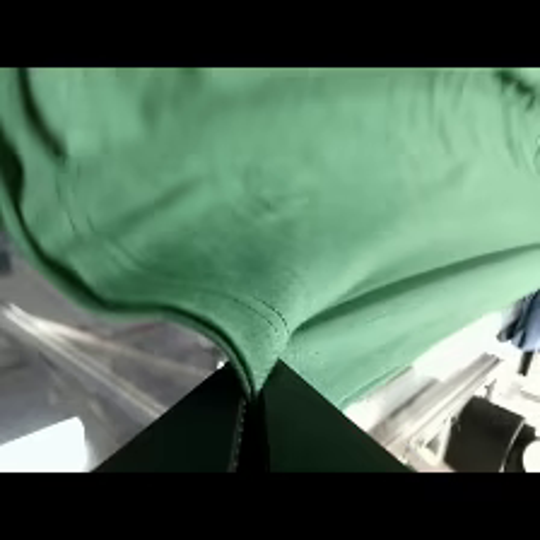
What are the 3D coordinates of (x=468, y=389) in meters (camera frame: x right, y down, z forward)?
(0.297, 0.151, 0.792)

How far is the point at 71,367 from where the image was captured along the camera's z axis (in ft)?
0.962

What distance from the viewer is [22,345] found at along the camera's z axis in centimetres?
26.8

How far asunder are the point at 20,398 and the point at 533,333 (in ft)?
2.879

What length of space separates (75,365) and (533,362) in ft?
3.644

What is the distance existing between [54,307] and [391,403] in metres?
0.423

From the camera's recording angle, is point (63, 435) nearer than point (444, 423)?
Yes

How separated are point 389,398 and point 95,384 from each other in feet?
1.204

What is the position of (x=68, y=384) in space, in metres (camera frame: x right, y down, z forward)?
(-0.094, 0.054, 0.296)

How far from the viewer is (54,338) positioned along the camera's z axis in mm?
279

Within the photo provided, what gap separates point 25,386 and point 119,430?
76mm

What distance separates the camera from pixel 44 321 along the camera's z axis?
27.2cm

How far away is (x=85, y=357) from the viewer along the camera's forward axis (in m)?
0.298

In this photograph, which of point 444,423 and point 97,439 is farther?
point 444,423

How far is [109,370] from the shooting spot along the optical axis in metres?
0.314

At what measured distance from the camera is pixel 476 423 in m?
0.747

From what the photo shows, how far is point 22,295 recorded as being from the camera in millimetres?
258

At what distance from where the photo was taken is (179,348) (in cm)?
35.2

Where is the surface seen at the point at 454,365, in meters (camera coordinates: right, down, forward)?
(0.263, 0.112, 0.752)

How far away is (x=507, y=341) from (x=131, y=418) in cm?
80.3

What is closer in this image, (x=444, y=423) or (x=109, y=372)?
(x=109, y=372)
